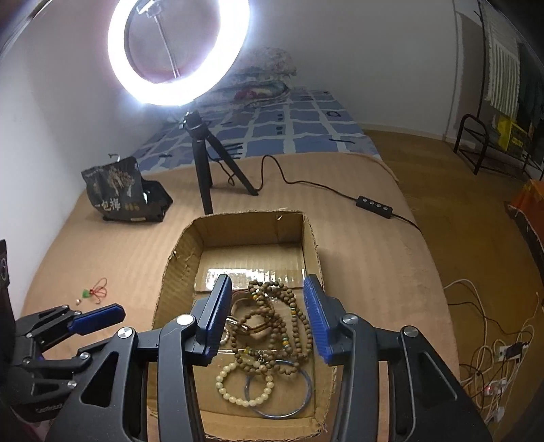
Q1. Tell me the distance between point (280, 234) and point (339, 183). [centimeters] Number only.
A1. 19.6

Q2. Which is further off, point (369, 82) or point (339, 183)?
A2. point (369, 82)

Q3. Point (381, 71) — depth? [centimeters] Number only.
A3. 101.4

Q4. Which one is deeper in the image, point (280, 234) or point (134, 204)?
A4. point (134, 204)

